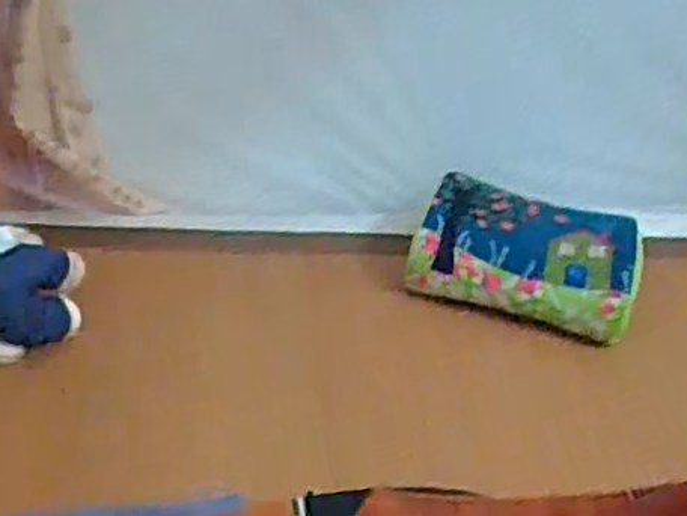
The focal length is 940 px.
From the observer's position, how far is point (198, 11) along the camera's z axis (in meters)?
1.59

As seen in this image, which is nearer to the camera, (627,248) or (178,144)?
(627,248)

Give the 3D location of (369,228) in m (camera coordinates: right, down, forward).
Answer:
(0.043, -0.048, 1.546)

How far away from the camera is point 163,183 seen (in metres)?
1.61

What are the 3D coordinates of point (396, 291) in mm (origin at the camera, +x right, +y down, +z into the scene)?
(85, 54, 1490)

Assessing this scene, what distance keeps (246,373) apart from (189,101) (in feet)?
1.55

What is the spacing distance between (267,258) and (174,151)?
0.796 ft

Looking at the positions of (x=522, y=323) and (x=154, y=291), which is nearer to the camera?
(x=522, y=323)

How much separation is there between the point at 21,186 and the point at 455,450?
2.704ft

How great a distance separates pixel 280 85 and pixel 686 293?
73.5cm

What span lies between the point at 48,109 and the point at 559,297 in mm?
839

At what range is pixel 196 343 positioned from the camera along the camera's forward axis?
5.187 feet

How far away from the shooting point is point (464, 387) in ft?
4.73

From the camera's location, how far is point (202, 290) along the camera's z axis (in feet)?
5.30

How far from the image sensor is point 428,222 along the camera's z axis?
1.49 meters

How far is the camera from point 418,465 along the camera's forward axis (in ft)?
4.74

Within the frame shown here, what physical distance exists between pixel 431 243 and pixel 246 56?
1.497 ft

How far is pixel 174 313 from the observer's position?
159.6 cm

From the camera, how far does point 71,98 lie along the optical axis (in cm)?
159.0

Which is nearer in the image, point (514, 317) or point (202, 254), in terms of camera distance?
point (514, 317)

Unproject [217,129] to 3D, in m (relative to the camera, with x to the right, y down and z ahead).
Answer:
(-0.215, -0.220, 1.612)
